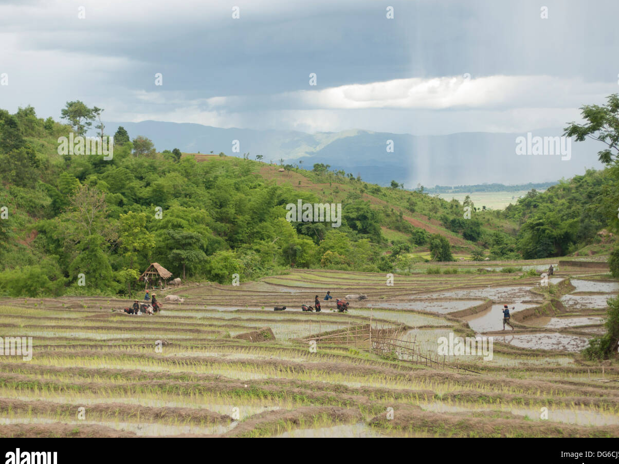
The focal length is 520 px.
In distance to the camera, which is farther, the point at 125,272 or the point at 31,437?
the point at 125,272

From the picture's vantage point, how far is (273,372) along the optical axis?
1517cm

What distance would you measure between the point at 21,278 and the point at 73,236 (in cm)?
730

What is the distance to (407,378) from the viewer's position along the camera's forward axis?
47.5 feet

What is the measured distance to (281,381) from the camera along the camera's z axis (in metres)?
13.7

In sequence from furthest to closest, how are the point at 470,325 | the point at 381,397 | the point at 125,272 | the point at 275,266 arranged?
the point at 275,266 → the point at 125,272 → the point at 470,325 → the point at 381,397

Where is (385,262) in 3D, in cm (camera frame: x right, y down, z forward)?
(858, 341, 5781)

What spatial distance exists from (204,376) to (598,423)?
9609mm

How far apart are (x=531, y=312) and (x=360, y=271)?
92.5ft

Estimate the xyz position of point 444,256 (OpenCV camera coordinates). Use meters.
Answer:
(17.63, 3.16, 67.14)

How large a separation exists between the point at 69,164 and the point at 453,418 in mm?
68421

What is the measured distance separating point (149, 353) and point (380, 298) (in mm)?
19655

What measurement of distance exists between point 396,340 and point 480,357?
10.6 feet

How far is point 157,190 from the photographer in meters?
62.0

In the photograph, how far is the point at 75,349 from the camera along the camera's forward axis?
18.2 m

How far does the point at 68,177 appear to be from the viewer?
5738cm

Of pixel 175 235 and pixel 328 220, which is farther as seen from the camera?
pixel 328 220

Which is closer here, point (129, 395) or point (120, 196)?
point (129, 395)

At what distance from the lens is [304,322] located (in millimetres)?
25769

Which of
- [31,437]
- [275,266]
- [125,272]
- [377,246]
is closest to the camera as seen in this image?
[31,437]

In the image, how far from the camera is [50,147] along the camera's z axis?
7569 centimetres

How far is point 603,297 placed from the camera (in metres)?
32.1

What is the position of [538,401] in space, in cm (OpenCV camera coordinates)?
(544, 403, 1216)
